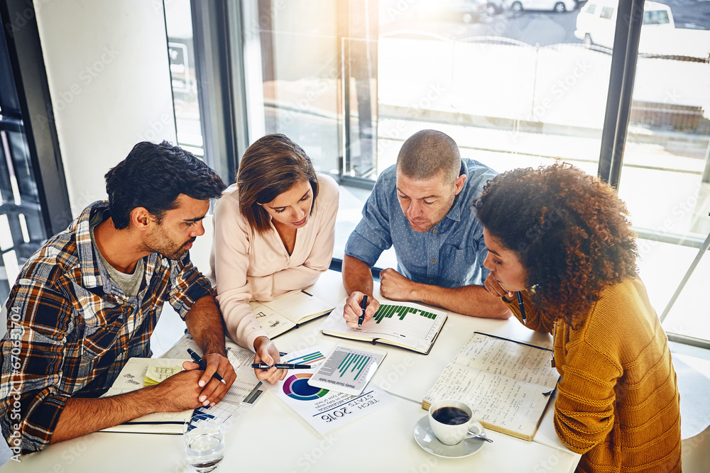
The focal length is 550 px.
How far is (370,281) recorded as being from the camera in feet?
6.81

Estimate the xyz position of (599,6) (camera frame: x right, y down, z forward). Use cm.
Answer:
(109, -102, 242)

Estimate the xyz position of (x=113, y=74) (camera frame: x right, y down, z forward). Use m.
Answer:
(-1.24, -0.84, 2.82)

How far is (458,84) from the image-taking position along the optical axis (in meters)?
2.98

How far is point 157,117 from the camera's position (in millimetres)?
3076

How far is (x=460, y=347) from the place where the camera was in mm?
1661

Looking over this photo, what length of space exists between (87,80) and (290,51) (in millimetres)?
1235

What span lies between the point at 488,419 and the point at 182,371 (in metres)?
0.80

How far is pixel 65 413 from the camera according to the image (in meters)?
1.29

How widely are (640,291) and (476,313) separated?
578 mm

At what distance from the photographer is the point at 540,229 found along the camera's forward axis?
1.26m

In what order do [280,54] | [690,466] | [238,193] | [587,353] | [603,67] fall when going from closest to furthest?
[587,353] → [690,466] → [238,193] → [603,67] → [280,54]

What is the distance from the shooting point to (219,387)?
145cm

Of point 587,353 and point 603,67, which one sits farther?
point 603,67

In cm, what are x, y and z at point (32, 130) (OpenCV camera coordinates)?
(-152, -50, 257)

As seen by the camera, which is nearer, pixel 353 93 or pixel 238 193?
pixel 238 193

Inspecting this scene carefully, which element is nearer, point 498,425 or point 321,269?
point 498,425

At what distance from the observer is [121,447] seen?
4.20ft

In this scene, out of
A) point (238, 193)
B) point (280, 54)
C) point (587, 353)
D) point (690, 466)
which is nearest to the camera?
point (587, 353)

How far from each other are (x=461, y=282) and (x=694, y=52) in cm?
149

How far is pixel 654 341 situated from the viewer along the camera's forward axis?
1.29m

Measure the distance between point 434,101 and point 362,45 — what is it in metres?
0.57

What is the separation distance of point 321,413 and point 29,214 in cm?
220
